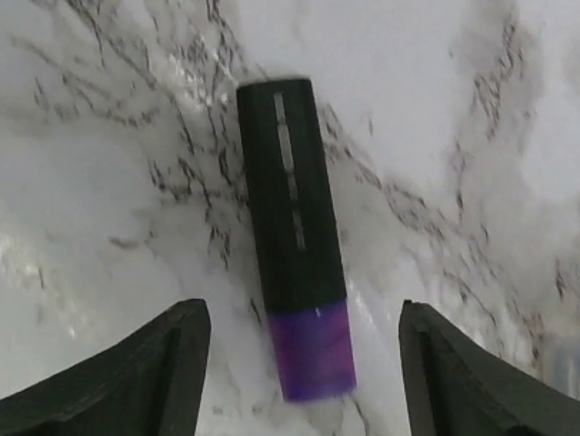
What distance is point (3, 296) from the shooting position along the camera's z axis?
18.1 cm

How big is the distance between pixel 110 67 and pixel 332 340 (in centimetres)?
11.0

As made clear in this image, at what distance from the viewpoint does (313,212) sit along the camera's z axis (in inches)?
6.97

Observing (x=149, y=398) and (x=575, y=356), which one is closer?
(x=149, y=398)

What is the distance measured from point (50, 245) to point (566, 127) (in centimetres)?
18.3

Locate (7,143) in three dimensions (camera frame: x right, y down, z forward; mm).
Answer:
(-85, -22, 176)

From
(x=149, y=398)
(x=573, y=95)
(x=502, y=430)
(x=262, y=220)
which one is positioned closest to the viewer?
(x=502, y=430)

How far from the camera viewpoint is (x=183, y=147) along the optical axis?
7.20 inches

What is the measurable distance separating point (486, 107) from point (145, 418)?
0.506 ft

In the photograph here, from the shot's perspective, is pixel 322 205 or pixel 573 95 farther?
pixel 573 95

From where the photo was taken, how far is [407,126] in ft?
0.631

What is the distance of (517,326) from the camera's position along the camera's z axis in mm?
208

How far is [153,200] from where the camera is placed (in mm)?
184

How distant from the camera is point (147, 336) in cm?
11.5

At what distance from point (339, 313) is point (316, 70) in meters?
0.080

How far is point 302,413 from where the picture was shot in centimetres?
20.0

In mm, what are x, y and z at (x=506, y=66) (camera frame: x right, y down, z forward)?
(76, -53, 194)

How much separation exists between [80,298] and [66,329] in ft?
0.038

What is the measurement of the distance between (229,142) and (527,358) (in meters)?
0.140

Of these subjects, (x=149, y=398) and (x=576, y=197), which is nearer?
(x=149, y=398)

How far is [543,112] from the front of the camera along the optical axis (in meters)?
0.199

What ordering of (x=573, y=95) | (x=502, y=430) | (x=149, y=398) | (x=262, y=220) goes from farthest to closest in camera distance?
(x=573, y=95)
(x=262, y=220)
(x=149, y=398)
(x=502, y=430)

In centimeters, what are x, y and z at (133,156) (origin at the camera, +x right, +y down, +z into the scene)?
(-4.9, -1.9, 18.1)
